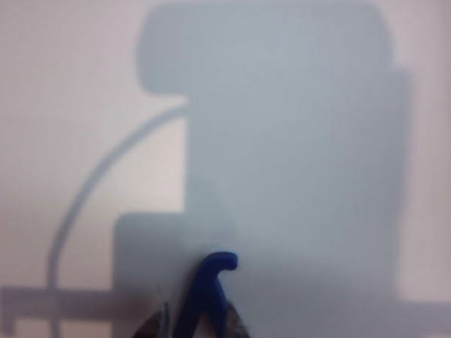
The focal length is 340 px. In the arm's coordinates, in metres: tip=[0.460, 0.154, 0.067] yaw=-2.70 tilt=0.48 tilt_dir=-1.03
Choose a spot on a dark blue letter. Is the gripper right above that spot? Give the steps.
Dark blue letter: pixel (206, 295)
Where the gripper would land: (206, 278)
Error right in the picture ≈ -0.001 m
Error up in the picture ≈ -0.006 m
Picture right, in the arm's axes = (cos(yaw), sin(yaw)) = (cos(-2.70), sin(-2.70)) = (-0.904, -0.427)
Picture up, in the arm's axes = (-sin(yaw), cos(yaw)) = (0.427, -0.904)
Move = error right * picture right + error up * picture up = -0.001 * (-0.904, -0.427) + (-0.006) * (0.427, -0.904) = (-0.002, 0.006) m
Target = tip + move = (0.460, 0.154) + (-0.002, 0.006) = (0.458, 0.160) m
Length of the move = sqrt((-0.002)^2 + 0.006^2) = 0.006 m
Lined up (within 0.02 m)? 0.006 < 0.02, so yes
